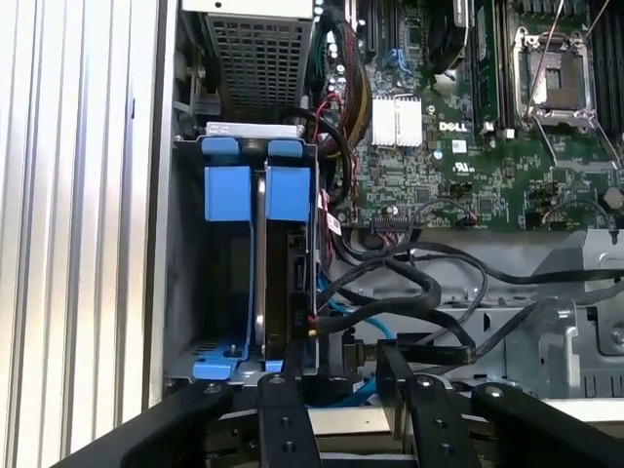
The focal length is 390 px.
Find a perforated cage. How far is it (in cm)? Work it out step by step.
Location: (258, 63)
Edge pixels: (219, 61), (305, 66)
Size in pixels = √((305 - 219)² + (66 - 61)²) = 86 px
True size ≈ 5.0 cm
Depth = focal length · true size / size in pixels = 390 · 5.0 / 86 = 22.7 cm
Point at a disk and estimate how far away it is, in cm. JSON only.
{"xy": [285, 283], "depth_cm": 18.9}
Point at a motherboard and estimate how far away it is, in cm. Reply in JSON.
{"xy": [458, 166], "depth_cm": 34.2}
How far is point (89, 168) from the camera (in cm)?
32.9
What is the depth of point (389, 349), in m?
0.144
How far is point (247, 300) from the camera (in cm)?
31.7
